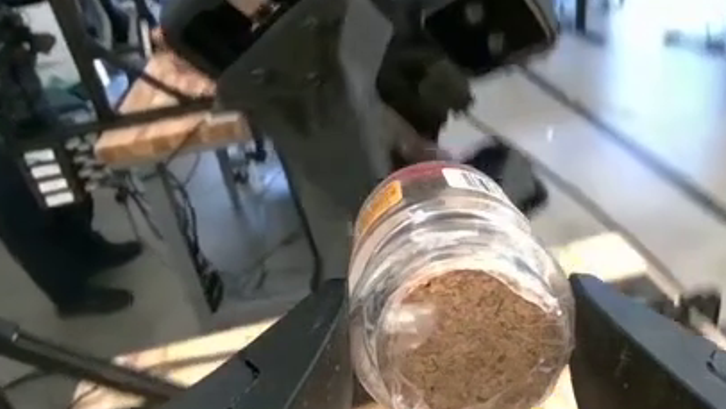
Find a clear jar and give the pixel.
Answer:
(462, 322)

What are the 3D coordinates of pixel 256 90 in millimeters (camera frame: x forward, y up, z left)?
(193, 37, 34)

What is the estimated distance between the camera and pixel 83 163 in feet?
5.47

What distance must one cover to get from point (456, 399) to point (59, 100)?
1855 mm

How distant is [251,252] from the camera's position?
7.988ft

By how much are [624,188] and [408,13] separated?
8.542 ft

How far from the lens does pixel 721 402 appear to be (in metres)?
0.06

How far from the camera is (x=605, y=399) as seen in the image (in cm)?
8.3

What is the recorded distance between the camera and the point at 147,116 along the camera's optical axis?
5.480ft

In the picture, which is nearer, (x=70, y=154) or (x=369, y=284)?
(x=369, y=284)

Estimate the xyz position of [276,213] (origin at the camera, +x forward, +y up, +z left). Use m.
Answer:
(2.696, -0.041, 0.387)

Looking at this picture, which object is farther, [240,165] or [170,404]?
[240,165]

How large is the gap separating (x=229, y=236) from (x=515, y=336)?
2.56 m

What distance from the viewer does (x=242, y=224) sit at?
2.67 metres

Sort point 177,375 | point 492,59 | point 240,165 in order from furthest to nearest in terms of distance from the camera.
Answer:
1. point 240,165
2. point 177,375
3. point 492,59

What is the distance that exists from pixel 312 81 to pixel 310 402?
0.434 ft

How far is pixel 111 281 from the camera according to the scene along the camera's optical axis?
99.58 inches

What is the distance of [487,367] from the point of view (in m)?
0.10
